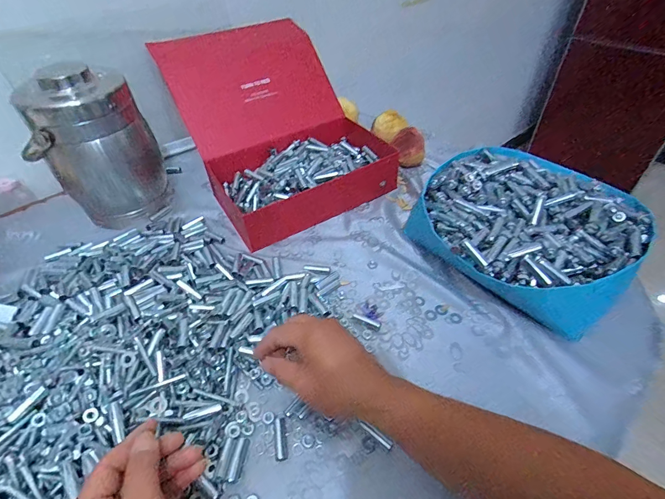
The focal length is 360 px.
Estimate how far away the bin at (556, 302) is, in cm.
51.7
